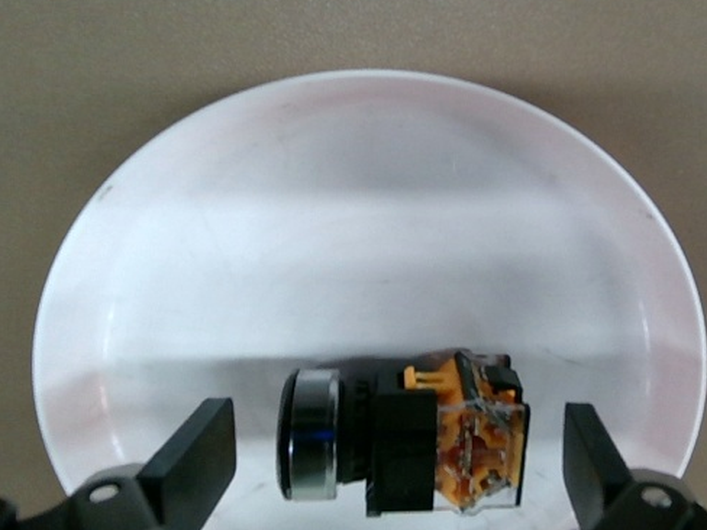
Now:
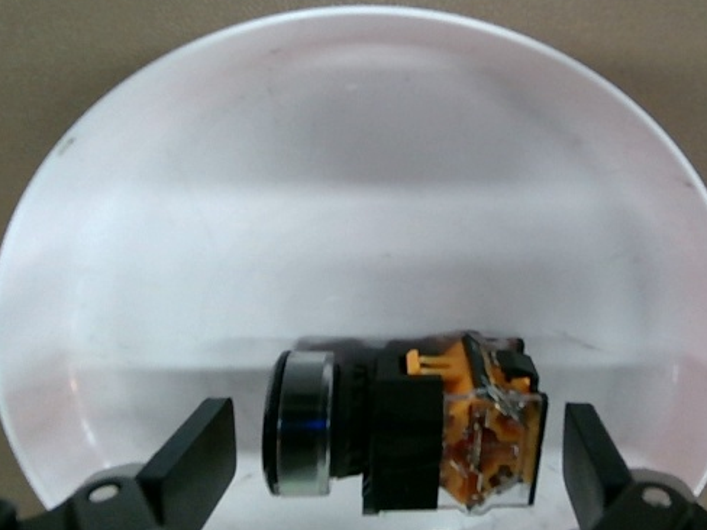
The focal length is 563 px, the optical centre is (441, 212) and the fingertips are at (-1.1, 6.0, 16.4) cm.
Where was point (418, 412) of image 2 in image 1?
[415, 422]
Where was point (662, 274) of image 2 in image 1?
[632, 295]
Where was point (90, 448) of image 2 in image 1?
[119, 460]
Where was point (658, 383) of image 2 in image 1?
[633, 390]
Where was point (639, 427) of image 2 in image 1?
[619, 429]
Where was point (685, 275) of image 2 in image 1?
[652, 296]
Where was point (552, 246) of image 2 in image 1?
[533, 271]
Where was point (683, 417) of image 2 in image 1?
[656, 420]
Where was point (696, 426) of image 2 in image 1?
[669, 425]
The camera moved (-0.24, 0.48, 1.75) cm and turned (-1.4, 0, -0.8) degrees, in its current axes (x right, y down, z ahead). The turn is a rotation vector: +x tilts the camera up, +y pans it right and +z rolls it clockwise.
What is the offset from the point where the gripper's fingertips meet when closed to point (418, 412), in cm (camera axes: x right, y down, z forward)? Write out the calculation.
Same point in image 1: (415, 422)
Lens distortion: small
Without the rotation = (415, 422) rotated by (1.4, 0, 0.8) degrees = (412, 406)
Shift in x = 412 - 418 = -6 px, too small to triangulate
Depth ~ 13.2 cm
Right of the camera = (x - centre x) * depth / focal length = (418 - 441) * 13.2 / 563 = -0.5 cm
Down from the camera = (y - centre y) * depth / focal length = (412 - 212) * 13.2 / 563 = 4.7 cm
From the fingertips = (right, down, depth) - fingertips = (-0.5, 4.7, 13.2) - (-1.1, 6.0, 16.4) = (0.6, -1.3, -3.2) cm
Between the fingers? maybe
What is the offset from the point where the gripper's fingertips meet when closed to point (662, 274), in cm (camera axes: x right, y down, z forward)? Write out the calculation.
Same point in image 1: (632, 295)
Lens distortion: small
Without the rotation = (632, 295) rotated by (1.4, 0, 0.8) degrees = (630, 284)
Shift in x = 630 - 662 = -32 px
Pixels from centre = 630 - 441 = 189 px
Depth = (focal length * move right - pixels from centre * move ahead) / shift = (563 * (-0.24) - 189 * 1.75) / (-32) = (-135.12 - 330.75) / (-32) = -465.87 / (-32) = 14.6 cm
Right of the camera = (x - centre x) * depth / focal length = (662 - 441) * 14.6 / 563 = 5.7 cm
Down from the camera = (y - centre y) * depth / focal length = (274 - 212) * 14.6 / 563 = 1.6 cm
From the fingertips = (right, down, depth) - fingertips = (5.7, 1.6, 14.6) - (-1.1, 6.0, 16.4) = (6.8, -4.4, -1.8) cm
Between the fingers? no
